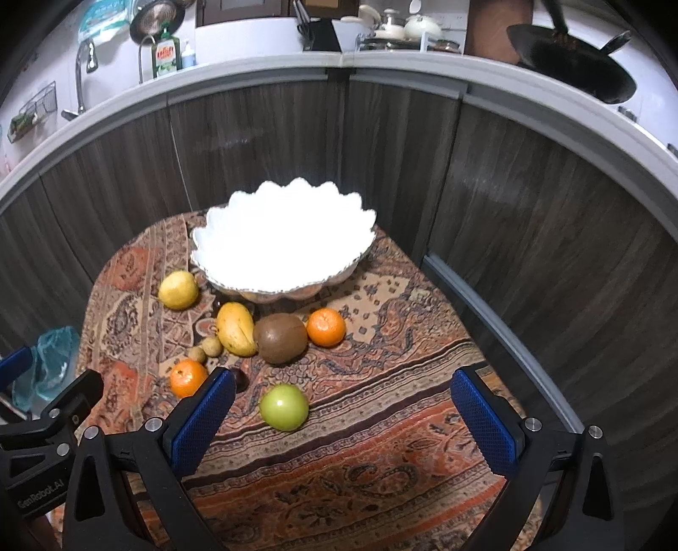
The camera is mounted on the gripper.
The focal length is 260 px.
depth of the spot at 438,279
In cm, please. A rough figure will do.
About 52 cm
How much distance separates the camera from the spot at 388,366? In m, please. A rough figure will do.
About 0.29 m
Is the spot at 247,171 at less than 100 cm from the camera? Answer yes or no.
Yes
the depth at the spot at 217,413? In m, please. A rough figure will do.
About 0.09 m
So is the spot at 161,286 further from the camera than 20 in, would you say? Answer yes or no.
No
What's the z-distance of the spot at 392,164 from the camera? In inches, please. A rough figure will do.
About 20 in
